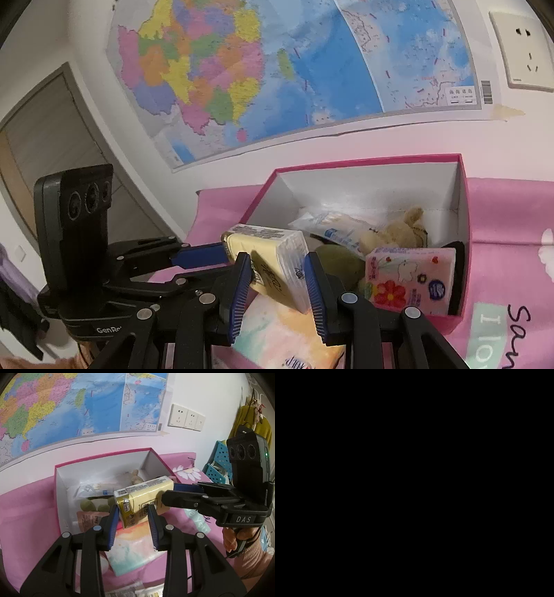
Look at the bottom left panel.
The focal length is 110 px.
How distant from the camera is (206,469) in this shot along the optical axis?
74.9 centimetres

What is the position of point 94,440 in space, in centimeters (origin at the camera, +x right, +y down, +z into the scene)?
(-10.5, -11.0, 25.3)

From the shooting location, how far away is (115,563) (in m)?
0.14

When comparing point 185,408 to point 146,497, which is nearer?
point 146,497

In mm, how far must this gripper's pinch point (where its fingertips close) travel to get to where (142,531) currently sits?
86

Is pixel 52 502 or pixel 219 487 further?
pixel 52 502

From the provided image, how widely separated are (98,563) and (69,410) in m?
0.27

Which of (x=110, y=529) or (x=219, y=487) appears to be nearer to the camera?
(x=110, y=529)

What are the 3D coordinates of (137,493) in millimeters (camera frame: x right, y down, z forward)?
(4, 13, 112)

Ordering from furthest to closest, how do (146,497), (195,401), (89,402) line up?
(195,401), (89,402), (146,497)

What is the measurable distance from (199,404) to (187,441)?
0.640 ft

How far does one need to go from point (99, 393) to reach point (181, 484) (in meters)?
0.26

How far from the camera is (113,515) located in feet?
0.31

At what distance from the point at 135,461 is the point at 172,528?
277 mm

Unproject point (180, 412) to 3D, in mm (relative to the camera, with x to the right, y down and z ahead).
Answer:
(169, -246, 296)

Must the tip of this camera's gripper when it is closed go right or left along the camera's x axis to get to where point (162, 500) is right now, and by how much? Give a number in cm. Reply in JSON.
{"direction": "right", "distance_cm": 3.3}

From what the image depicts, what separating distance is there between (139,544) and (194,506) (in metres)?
0.13

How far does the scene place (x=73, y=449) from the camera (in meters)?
0.24

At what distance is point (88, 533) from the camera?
0.07 metres

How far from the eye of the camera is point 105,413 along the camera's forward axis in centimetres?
21.6

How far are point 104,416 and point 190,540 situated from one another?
28.4cm

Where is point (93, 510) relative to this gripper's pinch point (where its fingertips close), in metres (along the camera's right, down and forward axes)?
(-0.079, 0.023, 0.065)

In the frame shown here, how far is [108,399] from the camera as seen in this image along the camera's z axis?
193mm

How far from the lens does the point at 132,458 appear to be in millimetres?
312

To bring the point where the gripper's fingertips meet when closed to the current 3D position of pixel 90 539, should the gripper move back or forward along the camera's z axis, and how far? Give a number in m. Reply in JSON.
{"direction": "back", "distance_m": 0.068}

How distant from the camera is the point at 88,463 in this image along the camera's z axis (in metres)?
0.25

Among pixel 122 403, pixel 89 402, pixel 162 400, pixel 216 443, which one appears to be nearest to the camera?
pixel 89 402
